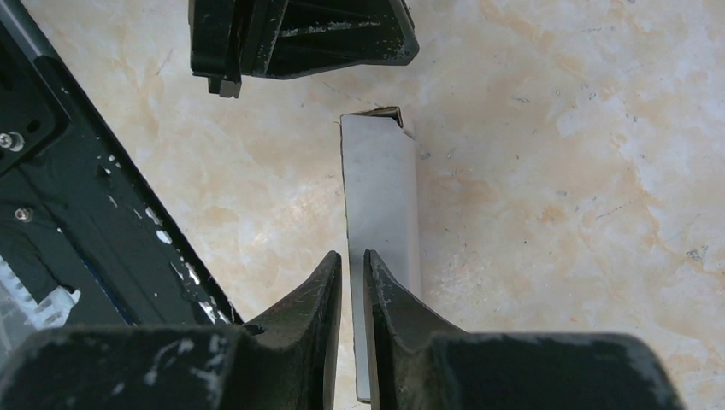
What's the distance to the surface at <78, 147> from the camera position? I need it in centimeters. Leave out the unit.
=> 25.0
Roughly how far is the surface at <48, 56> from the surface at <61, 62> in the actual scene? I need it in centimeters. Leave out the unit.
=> 0.8
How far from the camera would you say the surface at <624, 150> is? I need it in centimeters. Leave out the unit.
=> 21.6
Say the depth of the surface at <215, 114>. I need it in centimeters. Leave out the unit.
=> 23.9
